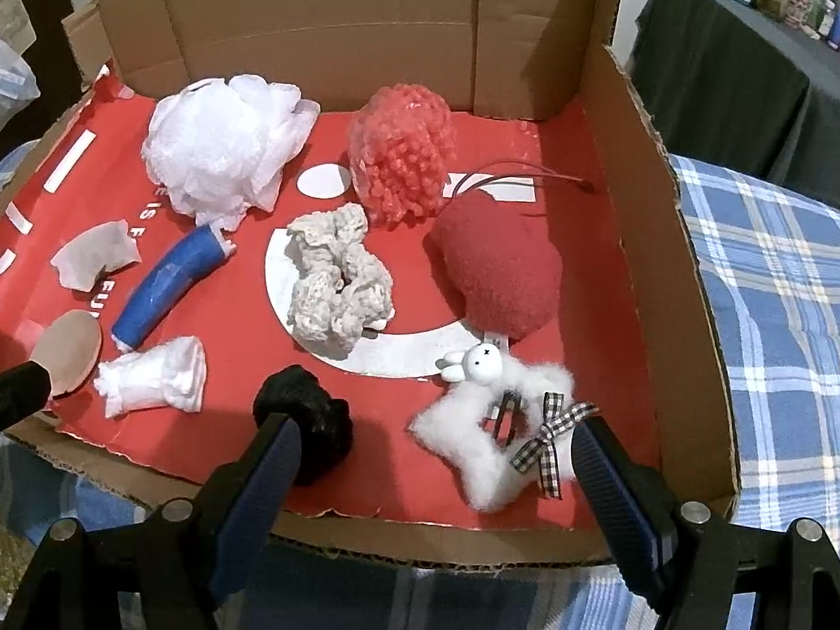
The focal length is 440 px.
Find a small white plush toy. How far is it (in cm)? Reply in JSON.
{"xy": [481, 371], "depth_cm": 15.4}
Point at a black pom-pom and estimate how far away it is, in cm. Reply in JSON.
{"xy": [293, 390], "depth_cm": 13.9}
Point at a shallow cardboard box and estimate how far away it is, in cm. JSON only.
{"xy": [497, 14], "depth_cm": 21.4}
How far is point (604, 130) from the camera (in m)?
0.200
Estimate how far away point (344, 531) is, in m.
0.115
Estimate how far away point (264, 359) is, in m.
0.176
